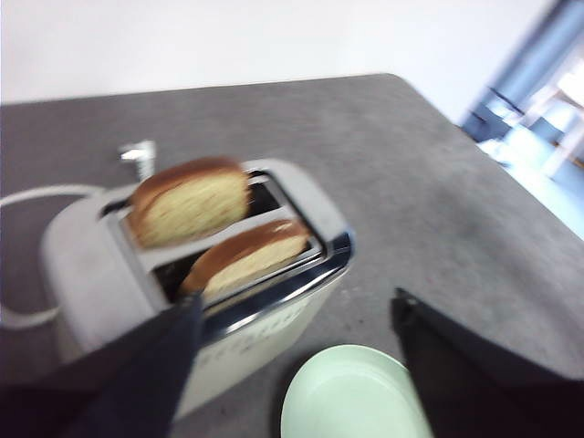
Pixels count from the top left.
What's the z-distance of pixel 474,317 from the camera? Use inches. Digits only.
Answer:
25.1
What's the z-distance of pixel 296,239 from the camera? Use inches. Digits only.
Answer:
12.9
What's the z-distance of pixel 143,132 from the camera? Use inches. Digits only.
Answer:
26.0
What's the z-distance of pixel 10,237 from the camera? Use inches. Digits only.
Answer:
19.2
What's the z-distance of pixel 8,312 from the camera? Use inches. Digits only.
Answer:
17.0
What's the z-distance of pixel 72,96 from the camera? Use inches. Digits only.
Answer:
26.1
